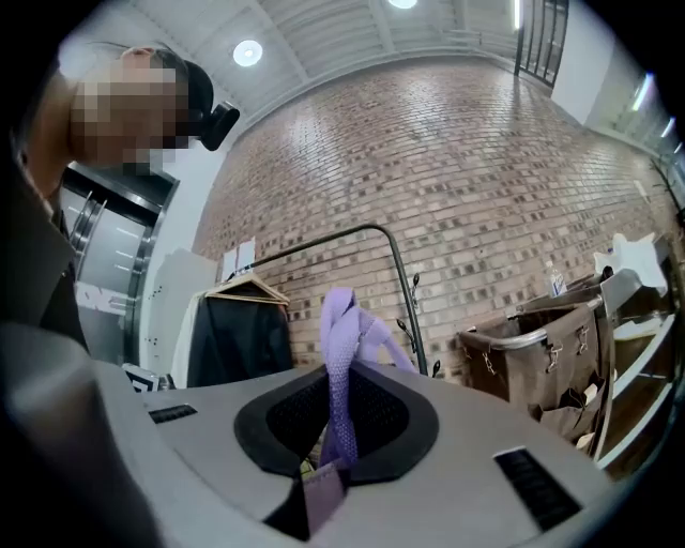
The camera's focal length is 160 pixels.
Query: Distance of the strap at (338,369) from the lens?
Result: Approximately 9.0 cm.
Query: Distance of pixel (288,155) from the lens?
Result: Approximately 144.7 cm.
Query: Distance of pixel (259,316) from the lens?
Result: Approximately 78.8 cm.
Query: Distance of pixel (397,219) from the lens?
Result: Approximately 83.5 cm.
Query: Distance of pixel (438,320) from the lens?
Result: Approximately 64.7 cm.
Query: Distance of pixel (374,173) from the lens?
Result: Approximately 97.5 cm.
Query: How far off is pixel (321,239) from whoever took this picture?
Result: Approximately 71.8 cm.
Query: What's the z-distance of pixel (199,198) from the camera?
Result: Approximately 203.5 cm.
